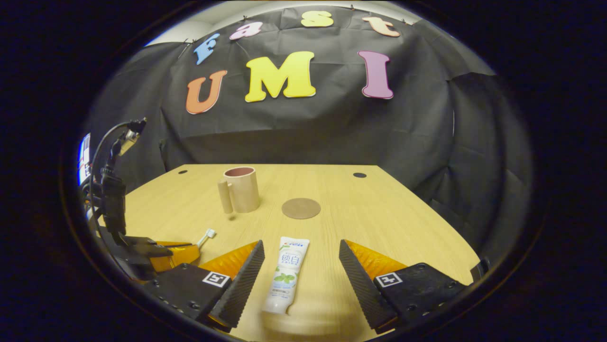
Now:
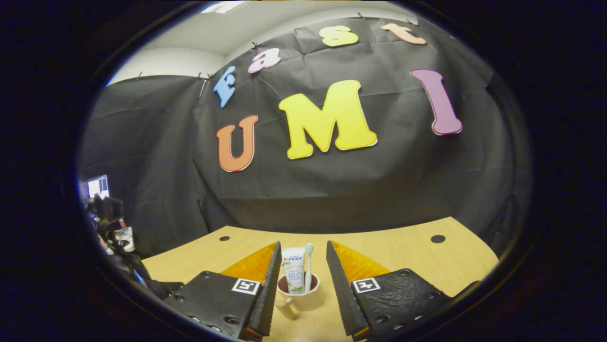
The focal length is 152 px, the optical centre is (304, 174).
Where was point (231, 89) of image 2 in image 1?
[210, 51]
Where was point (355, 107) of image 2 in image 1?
[305, 69]
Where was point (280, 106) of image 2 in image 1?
[247, 64]
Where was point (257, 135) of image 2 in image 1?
[223, 85]
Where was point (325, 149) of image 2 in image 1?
[275, 95]
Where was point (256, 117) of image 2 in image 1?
[225, 71]
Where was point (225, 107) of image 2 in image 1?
[201, 64]
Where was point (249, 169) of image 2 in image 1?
[211, 110]
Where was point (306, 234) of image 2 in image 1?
[252, 164]
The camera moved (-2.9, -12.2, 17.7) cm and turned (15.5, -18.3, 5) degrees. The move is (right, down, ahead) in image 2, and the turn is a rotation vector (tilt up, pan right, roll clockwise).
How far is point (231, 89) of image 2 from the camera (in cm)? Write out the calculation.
Match in image 1: (210, 51)
Lens distortion: too large to triangulate
Estimated depth ≈ 78.8 cm
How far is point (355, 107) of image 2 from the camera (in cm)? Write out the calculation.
Match in image 1: (305, 69)
Lens distortion: too large to triangulate
Estimated depth ≈ 48.0 cm
